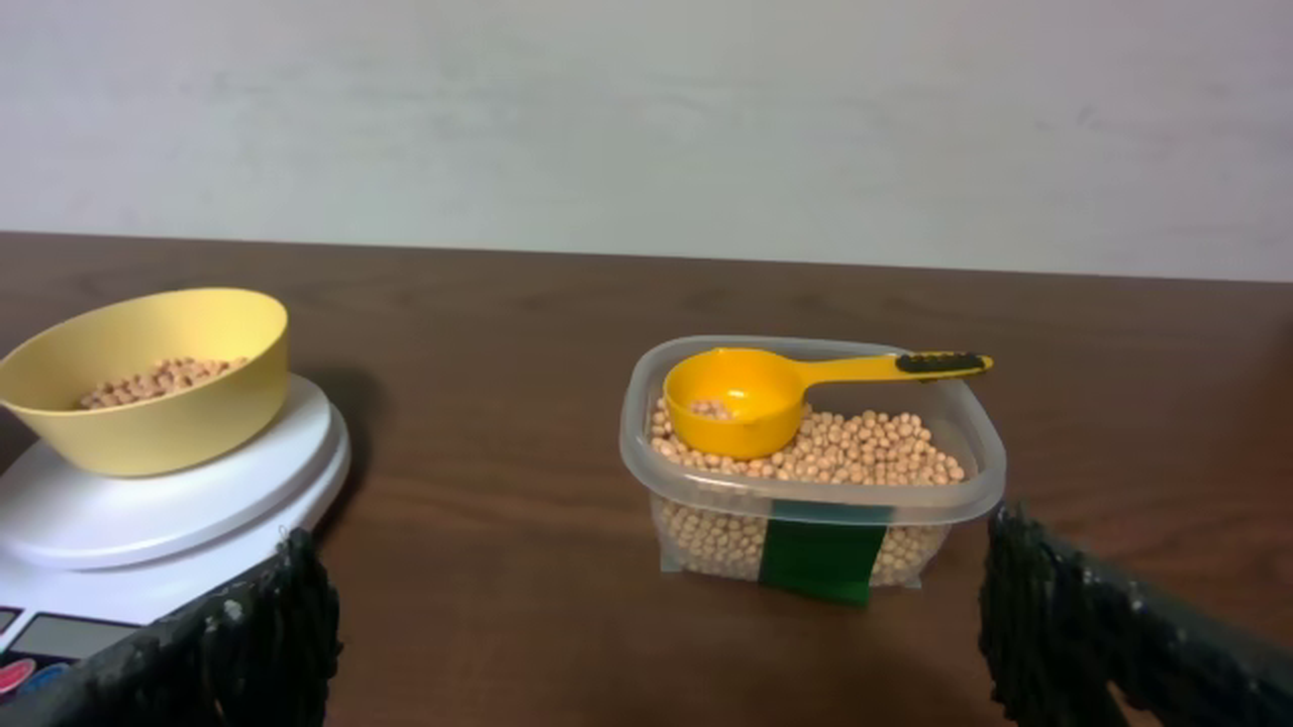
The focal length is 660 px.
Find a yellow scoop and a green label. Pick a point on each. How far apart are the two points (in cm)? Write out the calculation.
Yellow scoop: at (748, 382), depth ≈ 32.6 cm
Green label: at (819, 556), depth ≈ 27.0 cm
Gap in the image plane ≈ 7.3 cm
Depth gap = 32.6 - 27.0 = 5.6 cm
Straight-line distance = √(gap in the image plane² + depth gap²) = √(7.3² + 5.6²) = 9.2 cm
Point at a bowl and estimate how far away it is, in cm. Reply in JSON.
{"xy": [158, 435], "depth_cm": 27.6}
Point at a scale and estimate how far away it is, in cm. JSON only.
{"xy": [118, 546], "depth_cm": 26.3}
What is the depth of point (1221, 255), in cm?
56.7
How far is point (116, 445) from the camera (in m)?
0.272
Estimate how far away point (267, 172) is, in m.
0.601
